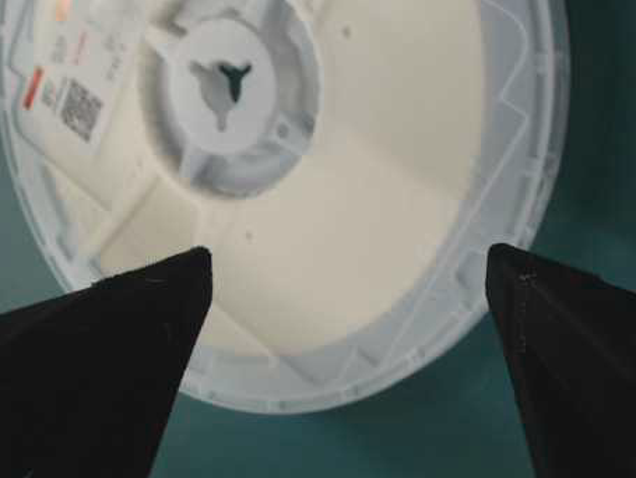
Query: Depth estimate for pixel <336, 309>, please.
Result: roughly 9.0 inches
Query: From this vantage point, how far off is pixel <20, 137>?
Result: roughly 11.0 inches
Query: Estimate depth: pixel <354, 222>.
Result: roughly 8.7 inches
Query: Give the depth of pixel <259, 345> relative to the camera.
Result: roughly 9.6 inches
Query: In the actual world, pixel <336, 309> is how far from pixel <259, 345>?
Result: roughly 1.1 inches
